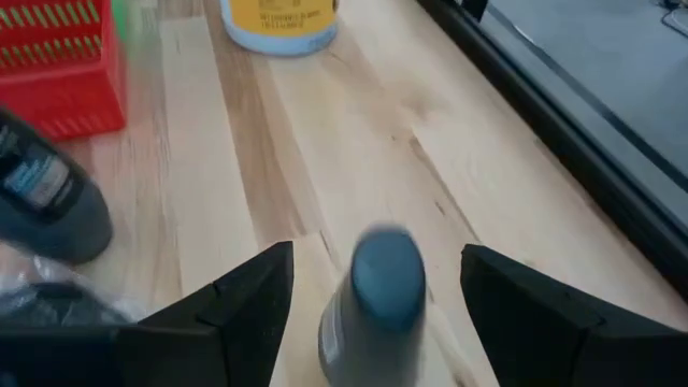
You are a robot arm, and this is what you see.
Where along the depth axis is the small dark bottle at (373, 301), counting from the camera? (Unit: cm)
That's 8.2 centimetres.
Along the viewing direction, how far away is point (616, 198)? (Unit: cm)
It's 22.8 centimetres away.
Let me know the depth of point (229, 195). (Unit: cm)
22.7 centimetres or so.
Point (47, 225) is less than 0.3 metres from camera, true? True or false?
True.
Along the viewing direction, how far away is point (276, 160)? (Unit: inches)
Maybe 9.7 inches.
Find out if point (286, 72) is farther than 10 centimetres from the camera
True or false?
True.
